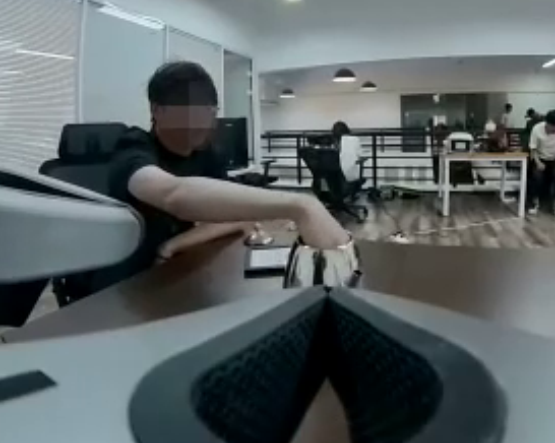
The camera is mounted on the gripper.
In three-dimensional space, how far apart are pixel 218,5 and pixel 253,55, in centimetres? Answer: 115.6 centimetres
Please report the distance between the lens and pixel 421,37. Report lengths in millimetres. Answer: 3627 millimetres
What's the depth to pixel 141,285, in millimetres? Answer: 752 millimetres
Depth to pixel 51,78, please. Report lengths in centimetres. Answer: 221.4 centimetres
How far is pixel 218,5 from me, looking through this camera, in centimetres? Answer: 387.7 centimetres
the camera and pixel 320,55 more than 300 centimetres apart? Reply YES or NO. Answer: YES
